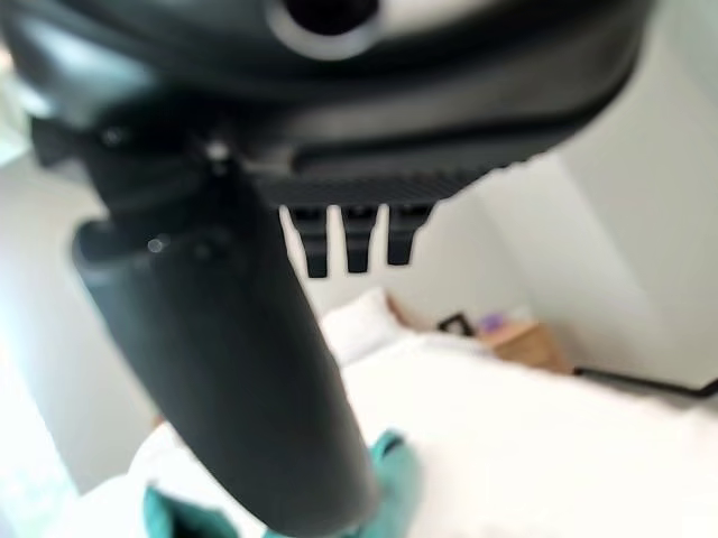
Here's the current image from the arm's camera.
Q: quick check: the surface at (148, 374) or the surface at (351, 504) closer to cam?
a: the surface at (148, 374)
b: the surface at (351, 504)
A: a: the surface at (148, 374)
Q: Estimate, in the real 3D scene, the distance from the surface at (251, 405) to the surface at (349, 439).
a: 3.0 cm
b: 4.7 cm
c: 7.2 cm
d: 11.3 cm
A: a: 3.0 cm
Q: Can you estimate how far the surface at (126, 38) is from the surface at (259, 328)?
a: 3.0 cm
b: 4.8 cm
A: b: 4.8 cm
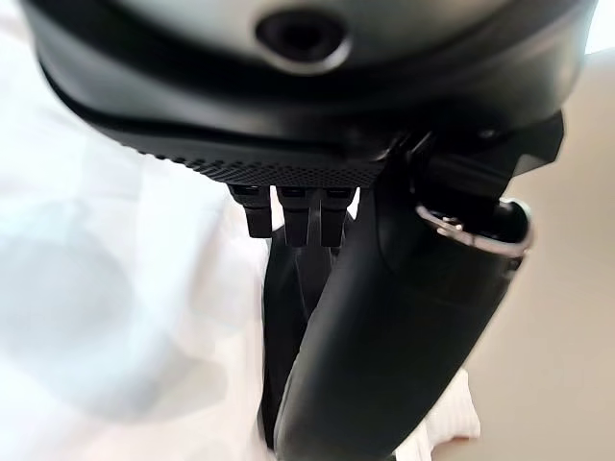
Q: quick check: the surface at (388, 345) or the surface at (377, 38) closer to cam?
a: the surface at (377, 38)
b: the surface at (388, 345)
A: a: the surface at (377, 38)
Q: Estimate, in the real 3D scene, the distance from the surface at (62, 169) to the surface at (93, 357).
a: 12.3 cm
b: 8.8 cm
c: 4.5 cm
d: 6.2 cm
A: b: 8.8 cm
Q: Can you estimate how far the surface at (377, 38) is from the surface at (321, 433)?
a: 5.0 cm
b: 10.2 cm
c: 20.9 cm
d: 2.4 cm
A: b: 10.2 cm
